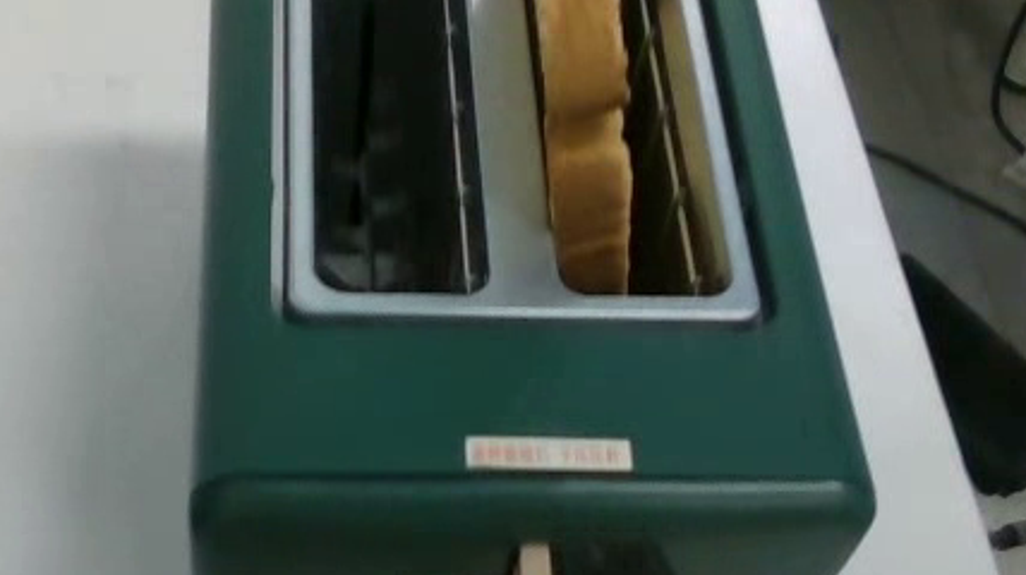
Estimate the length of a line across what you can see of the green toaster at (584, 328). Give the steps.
Real span ≈ 12.1 cm
Opposite edges: (202, 328), (830, 328)
Apparent span = 830 - 202 = 628 px
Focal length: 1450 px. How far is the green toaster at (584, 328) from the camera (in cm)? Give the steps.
Depth = focal length * real span / apparent span = 1450 * 12.1 / 628 = 27.9 cm
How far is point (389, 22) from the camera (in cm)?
38.2
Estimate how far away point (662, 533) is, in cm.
26.1
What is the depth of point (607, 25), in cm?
26.3
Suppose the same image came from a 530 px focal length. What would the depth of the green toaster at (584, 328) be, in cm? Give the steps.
Depth = focal length * real span / apparent span = 530 * 12.1 / 628 = 10.2 cm
